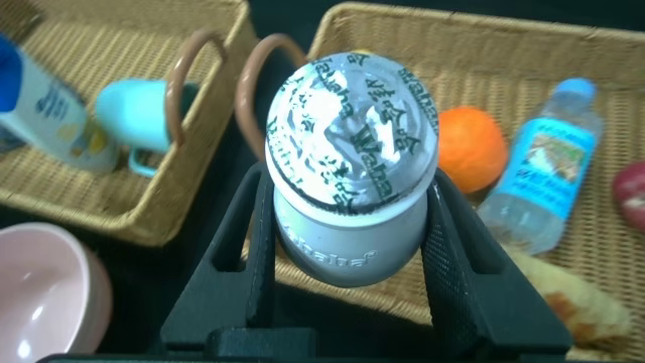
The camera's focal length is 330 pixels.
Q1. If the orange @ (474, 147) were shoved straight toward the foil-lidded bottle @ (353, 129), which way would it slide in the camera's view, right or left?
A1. left

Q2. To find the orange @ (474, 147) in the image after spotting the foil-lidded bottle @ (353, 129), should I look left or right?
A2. right

